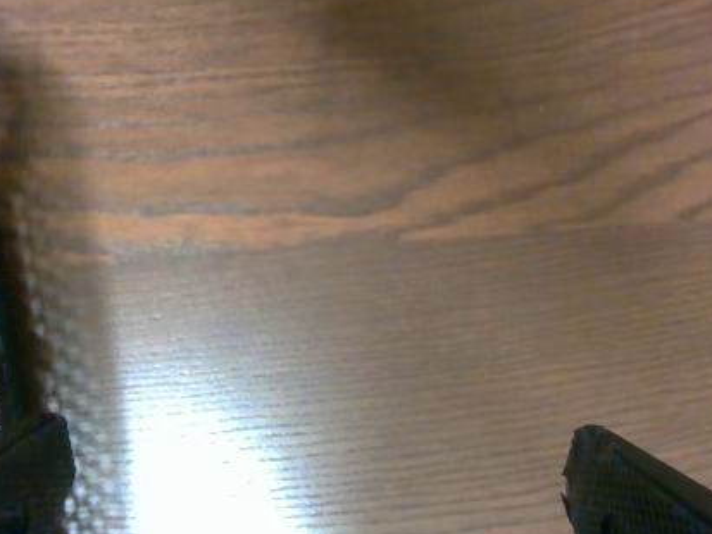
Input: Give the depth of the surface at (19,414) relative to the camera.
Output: Approx. 25.0 cm.
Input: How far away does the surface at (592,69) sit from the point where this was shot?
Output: Approx. 28.7 cm.
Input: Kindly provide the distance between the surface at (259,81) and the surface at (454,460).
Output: Approx. 21.2 cm.
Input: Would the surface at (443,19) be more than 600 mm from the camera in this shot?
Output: No.
